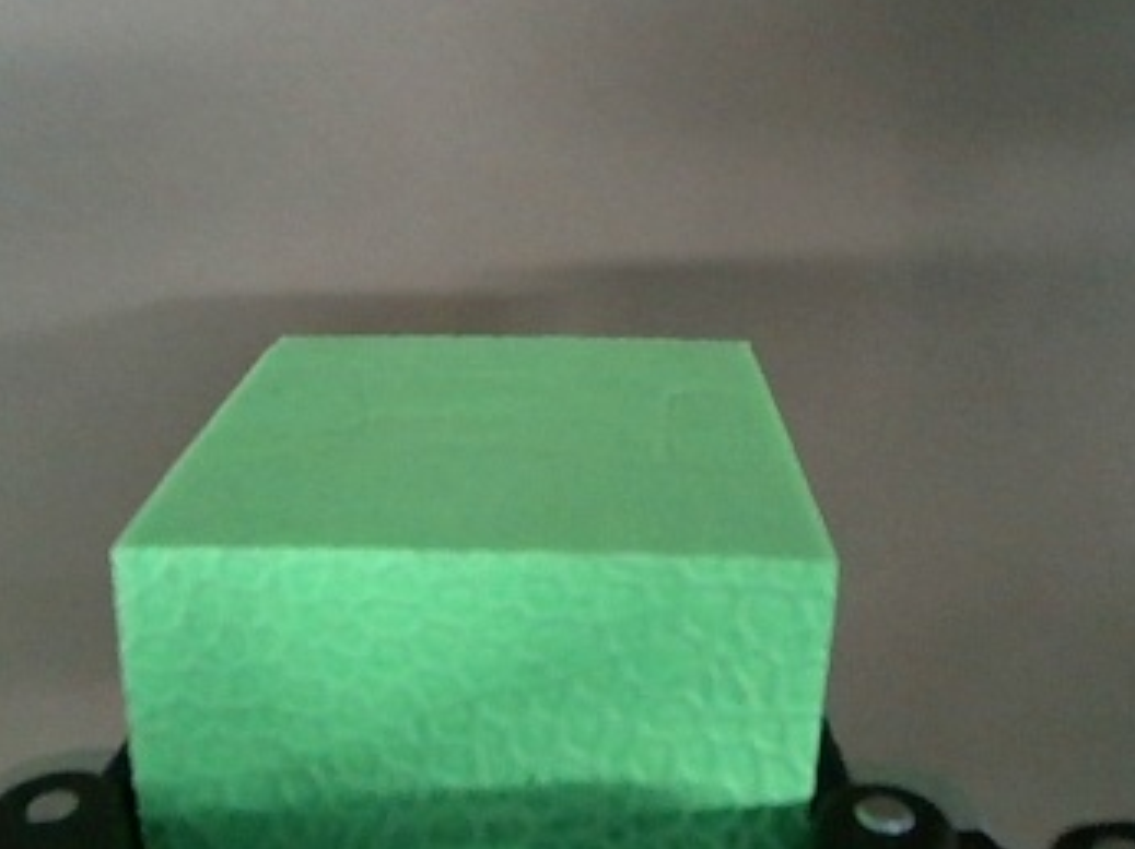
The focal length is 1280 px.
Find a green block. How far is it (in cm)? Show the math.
Position in the image: (480, 601)
Opposite edges: (123, 676), (825, 676)
Size in pixels = 825 − 123 = 702 px
Actual size ≈ 6.0 cm
Distance = focal length × actual size ÷ size in pixels = 1280 × 6.0 ÷ 702 = 10.9 cm
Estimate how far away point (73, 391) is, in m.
0.217
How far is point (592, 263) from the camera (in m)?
0.220
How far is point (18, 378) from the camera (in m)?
0.215
